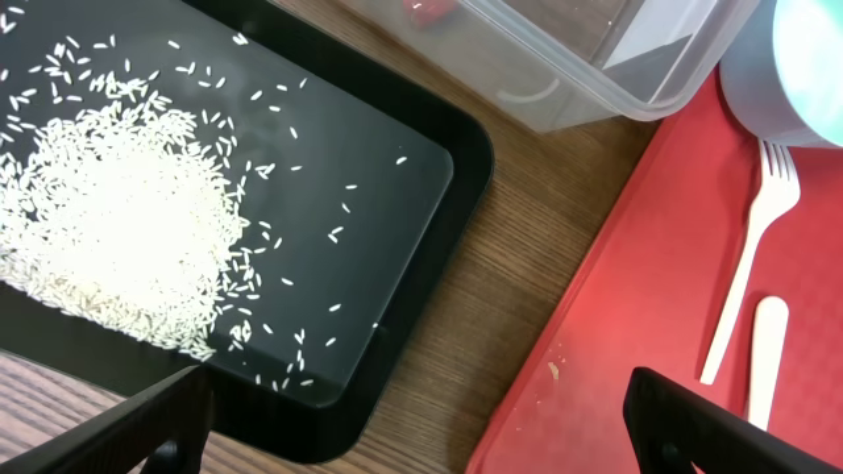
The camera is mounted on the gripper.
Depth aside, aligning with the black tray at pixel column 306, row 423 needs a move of 6.2cm left and 11.8cm down.
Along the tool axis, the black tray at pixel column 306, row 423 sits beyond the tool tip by 9.1cm.
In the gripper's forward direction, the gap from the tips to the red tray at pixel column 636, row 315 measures 15.0cm.
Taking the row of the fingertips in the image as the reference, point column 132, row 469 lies below it.
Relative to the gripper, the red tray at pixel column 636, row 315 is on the right.
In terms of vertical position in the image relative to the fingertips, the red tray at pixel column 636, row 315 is further up.
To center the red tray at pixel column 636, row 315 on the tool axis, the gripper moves 13.6cm right and 9.0cm down.
